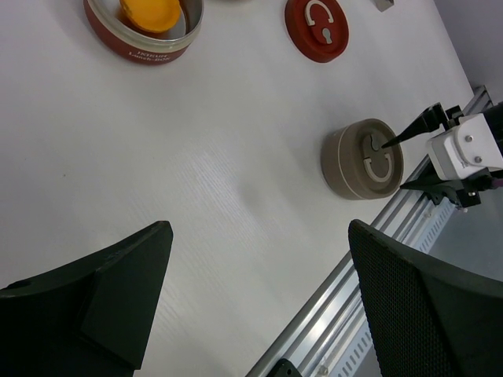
<question>How big is the sideways gap from the hand to the lid @ [317, 23], and which way (mm)?</question>
<answer>Roughly 89 mm to the right for the lid @ [317, 23].</answer>
<question>Does the TCP fall short of the lid @ [317, 23] after 300 mm along its heading?</question>
<answer>yes</answer>
